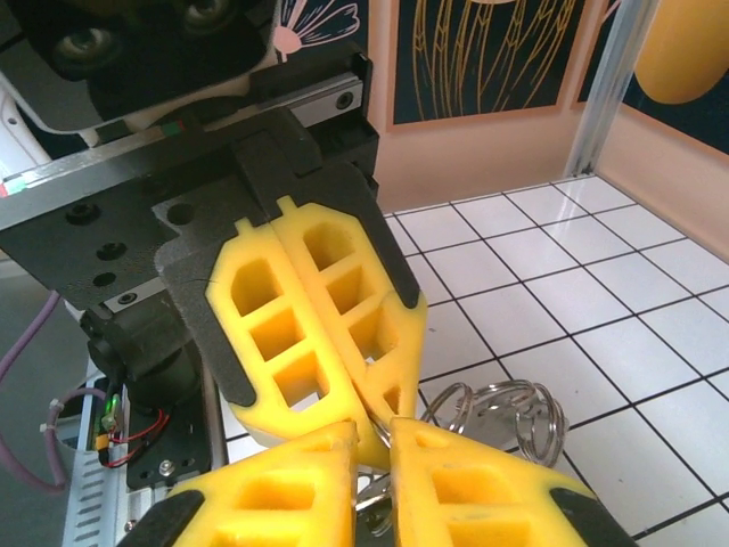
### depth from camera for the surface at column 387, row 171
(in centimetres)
Looks like 74.9 centimetres.

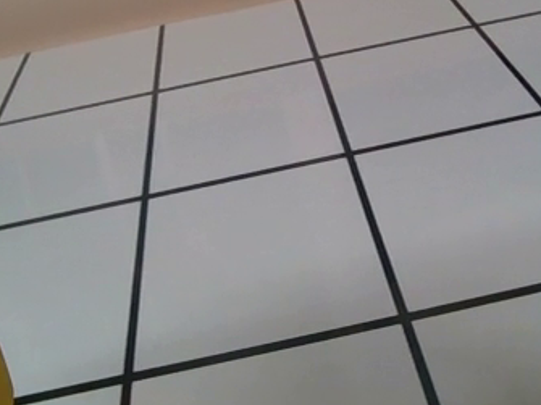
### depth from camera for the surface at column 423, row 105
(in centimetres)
Looks like 32.5 centimetres.

